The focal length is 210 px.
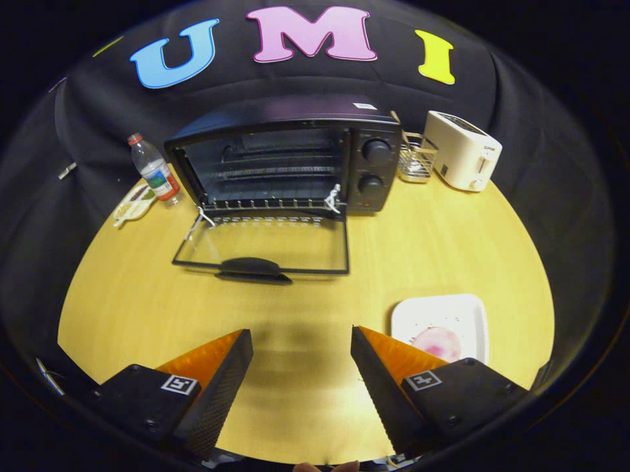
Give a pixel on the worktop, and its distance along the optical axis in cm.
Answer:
(139, 295), 26.8 cm

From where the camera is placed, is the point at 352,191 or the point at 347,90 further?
the point at 347,90

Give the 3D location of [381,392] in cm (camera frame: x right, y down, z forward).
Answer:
(3.4, 8.6, 7.3)

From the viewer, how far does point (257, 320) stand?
250mm

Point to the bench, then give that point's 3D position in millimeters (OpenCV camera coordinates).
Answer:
[296,308], at (-22, 107, 261)

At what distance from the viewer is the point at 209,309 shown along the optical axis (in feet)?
0.849

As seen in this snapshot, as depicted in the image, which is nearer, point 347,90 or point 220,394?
point 220,394

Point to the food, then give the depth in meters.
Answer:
(436, 343), 0.209 meters

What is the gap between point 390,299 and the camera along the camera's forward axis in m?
0.264

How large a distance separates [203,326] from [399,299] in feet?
0.896

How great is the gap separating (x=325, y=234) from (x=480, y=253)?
0.941ft

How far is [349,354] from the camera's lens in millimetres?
218

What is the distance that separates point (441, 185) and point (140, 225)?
714 millimetres

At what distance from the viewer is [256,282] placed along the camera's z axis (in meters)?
0.287

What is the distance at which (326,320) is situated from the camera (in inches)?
9.84

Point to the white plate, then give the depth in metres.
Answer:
(440, 317), 0.236 metres

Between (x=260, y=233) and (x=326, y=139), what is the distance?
0.874 feet

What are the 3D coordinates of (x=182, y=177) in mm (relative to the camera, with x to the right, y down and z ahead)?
(-205, -109, 280)

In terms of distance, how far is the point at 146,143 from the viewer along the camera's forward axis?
29.2 cm

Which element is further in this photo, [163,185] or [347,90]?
[347,90]

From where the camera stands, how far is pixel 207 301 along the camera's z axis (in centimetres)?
26.7
